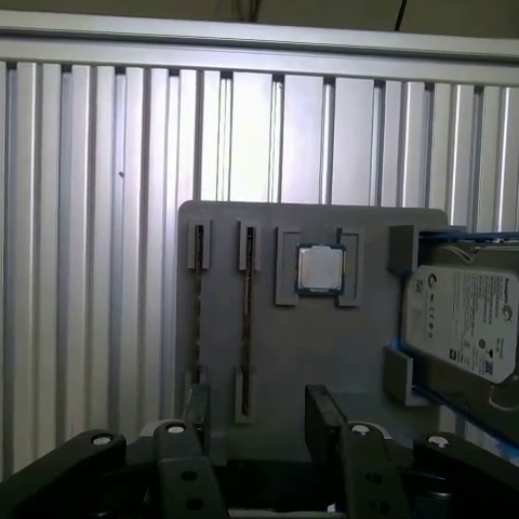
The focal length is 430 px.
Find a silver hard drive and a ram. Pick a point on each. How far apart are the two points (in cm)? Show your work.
Silver hard drive: pixel (465, 325), depth ≈ 24.8 cm
Ram: pixel (248, 325), depth ≈ 31.8 cm
Gap in the image plane ≈ 12.4 cm
Depth gap = 31.8 - 24.8 = 7.0 cm
Total distance = sqrt(gap in the image plane^2 + depth gap^2) = sqrt(12.4^2 + 7.0^2) = 14.2 cm
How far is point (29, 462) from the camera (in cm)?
32.3
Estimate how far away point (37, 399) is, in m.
0.325
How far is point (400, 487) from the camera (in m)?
0.085
